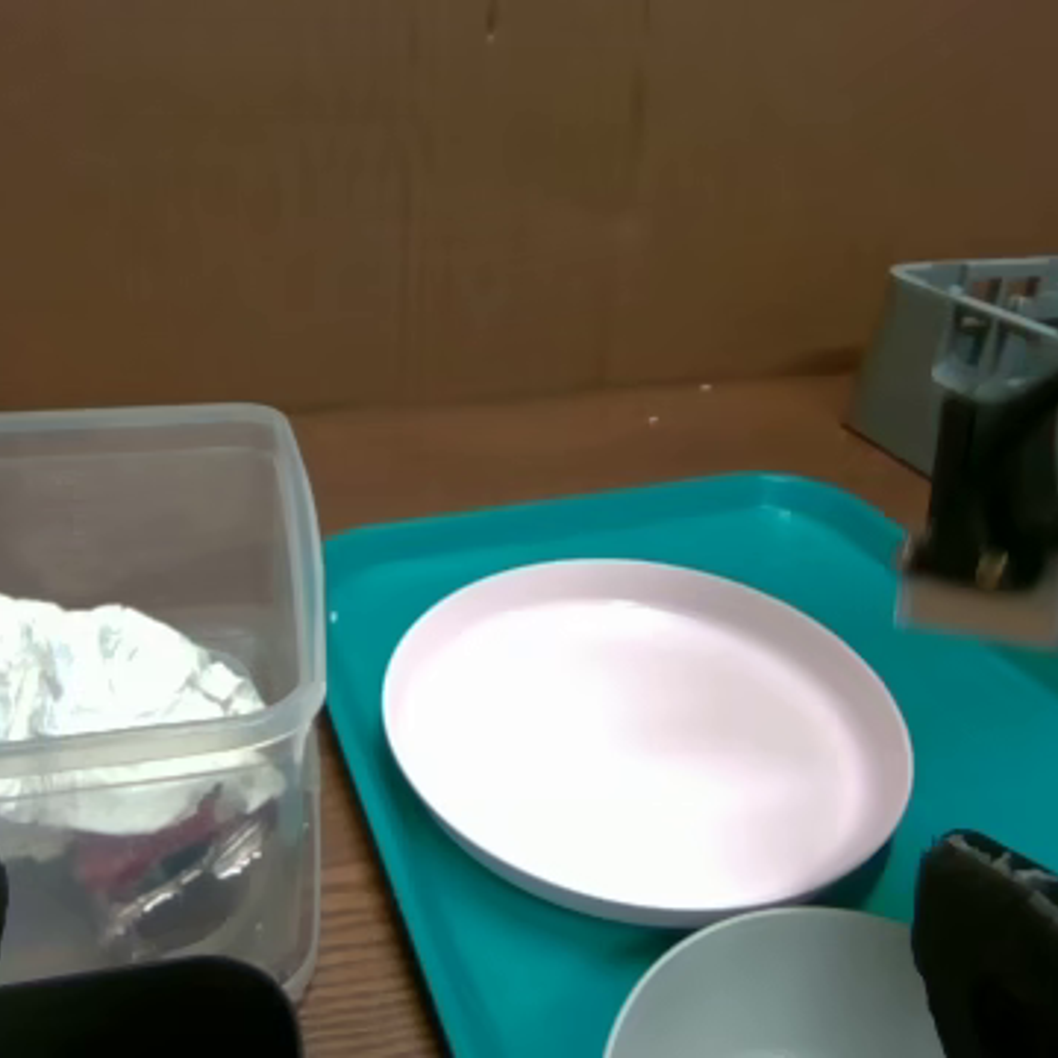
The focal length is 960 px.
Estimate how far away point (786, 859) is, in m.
0.307
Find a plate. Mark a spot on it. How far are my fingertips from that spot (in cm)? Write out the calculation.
Where the fingertips would meet: at (455, 870), depth ≈ 9.5 cm
Plate: at (648, 733), depth ≈ 35.8 cm
Forward = object depth − fingertip depth = 35.8 − 9.5 = 26.3 cm
Right of the fingertips ≈ 7.0 cm
Down from the fingertips ≈ 4.1 cm
Total distance = √(forward² + right² + down²) = √(26.3² + 7.0² + 4.1²) = 27.5 cm
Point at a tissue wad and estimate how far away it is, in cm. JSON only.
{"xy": [66, 671], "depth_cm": 28.9}
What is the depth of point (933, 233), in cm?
68.3
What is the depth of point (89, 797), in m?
0.211
